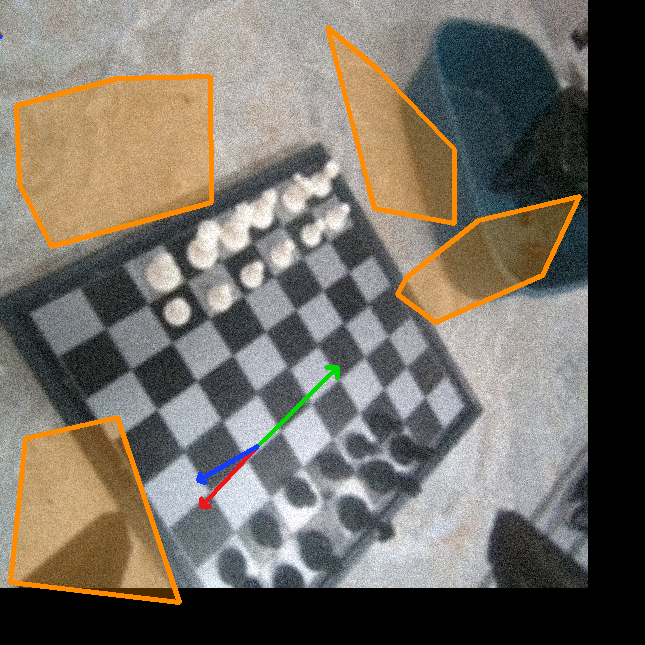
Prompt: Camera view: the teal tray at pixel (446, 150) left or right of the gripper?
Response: right

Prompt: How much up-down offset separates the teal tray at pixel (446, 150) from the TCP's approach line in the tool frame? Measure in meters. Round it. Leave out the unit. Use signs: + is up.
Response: +0.05

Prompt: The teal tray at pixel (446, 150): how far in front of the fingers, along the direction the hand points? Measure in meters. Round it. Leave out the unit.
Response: 0.29

